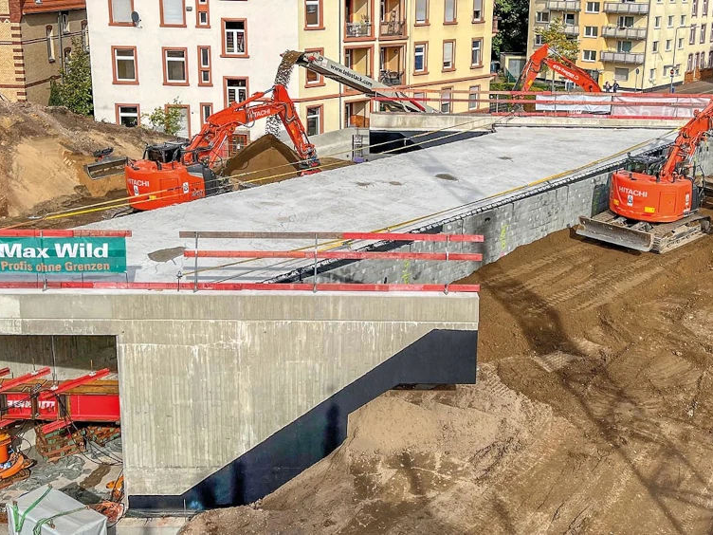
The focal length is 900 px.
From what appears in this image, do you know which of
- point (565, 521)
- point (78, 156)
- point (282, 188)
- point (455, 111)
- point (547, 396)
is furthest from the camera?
point (455, 111)

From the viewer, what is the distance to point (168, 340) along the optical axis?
1536cm

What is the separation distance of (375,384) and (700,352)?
8029 mm

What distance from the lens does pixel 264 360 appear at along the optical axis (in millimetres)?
15596

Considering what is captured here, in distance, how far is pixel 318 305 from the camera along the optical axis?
15.4m

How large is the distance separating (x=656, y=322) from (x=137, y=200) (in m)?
13.5

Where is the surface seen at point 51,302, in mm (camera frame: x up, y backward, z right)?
(-578, -15059, -5093)

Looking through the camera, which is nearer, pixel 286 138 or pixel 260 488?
pixel 260 488

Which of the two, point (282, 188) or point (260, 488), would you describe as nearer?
point (260, 488)

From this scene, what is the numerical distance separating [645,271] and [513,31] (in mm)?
49137

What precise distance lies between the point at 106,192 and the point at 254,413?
16971 millimetres

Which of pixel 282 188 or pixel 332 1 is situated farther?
pixel 332 1

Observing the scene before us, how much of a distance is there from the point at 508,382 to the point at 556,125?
1858cm

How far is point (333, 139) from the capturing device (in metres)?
36.9

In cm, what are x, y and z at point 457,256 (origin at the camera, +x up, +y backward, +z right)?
(19, -1550, 173)

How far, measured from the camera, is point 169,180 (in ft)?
79.8

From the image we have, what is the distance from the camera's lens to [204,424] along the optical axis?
1580cm

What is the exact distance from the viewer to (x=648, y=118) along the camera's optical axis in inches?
1358

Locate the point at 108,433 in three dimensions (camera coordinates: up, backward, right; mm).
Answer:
(-3512, -19144, -5263)

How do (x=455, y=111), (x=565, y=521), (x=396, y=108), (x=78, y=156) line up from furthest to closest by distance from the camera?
(x=455, y=111) → (x=396, y=108) → (x=78, y=156) → (x=565, y=521)

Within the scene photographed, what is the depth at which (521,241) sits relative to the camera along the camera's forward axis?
965 inches

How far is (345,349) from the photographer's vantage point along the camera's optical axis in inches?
617

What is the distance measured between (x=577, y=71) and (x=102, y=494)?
26.9m
